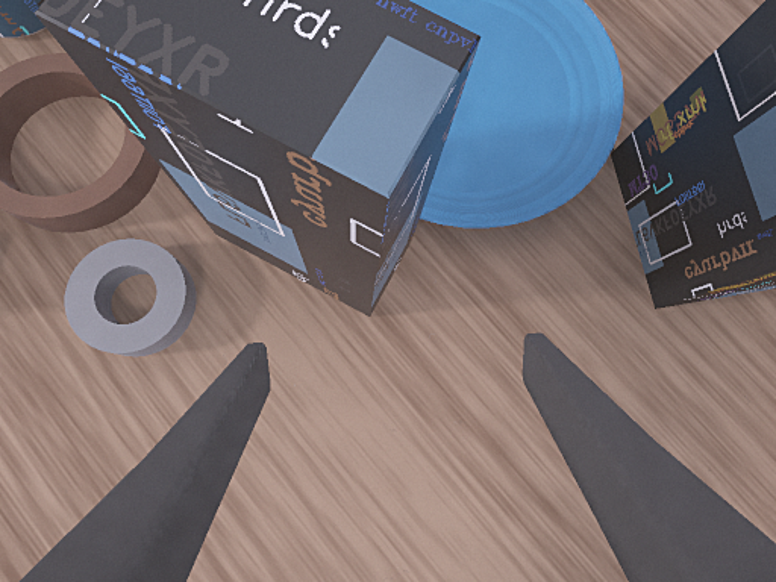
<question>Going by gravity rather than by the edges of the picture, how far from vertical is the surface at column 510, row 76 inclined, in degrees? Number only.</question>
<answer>90</answer>
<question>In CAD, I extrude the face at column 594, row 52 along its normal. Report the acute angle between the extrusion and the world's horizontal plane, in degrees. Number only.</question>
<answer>62</answer>
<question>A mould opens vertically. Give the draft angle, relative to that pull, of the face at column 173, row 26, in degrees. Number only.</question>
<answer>90</answer>
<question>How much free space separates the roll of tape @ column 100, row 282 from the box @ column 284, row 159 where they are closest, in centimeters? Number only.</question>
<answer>2.5</answer>
